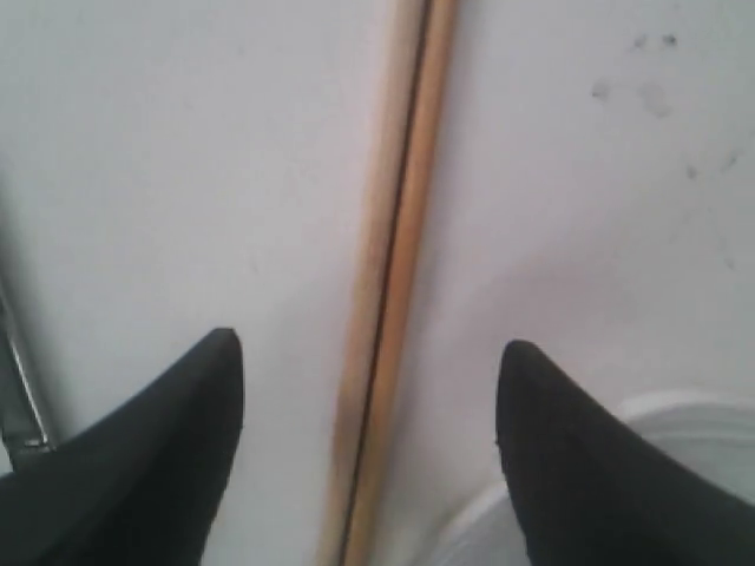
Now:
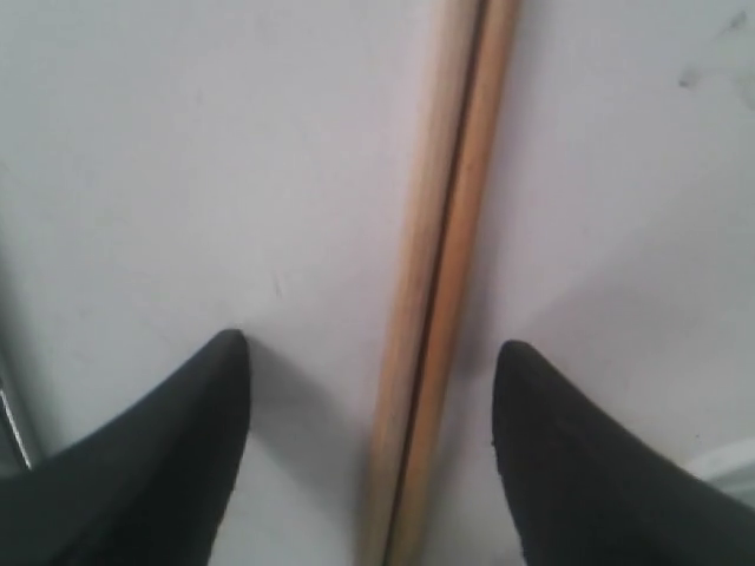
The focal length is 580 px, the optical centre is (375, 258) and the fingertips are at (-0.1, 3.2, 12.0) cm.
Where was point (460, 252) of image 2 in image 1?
[411, 237]
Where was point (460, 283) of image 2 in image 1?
[412, 262]
